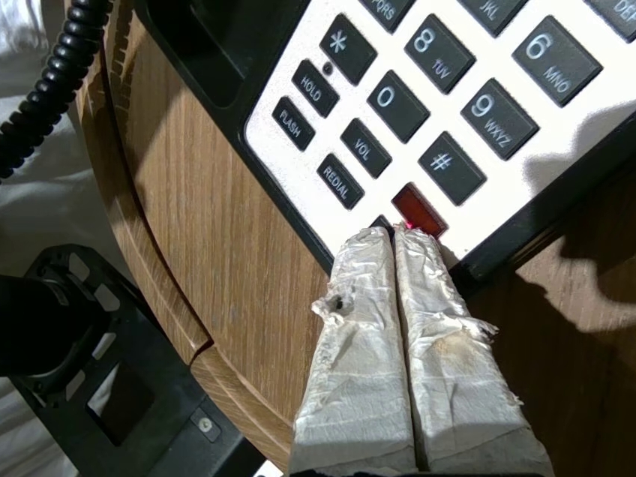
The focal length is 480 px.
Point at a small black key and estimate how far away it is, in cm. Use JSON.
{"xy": [552, 57], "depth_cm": 9.4}
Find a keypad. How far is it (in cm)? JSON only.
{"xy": [345, 46], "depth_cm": 12.1}
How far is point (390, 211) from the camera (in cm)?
12.7
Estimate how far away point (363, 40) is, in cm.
11.7
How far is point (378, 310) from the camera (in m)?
0.093
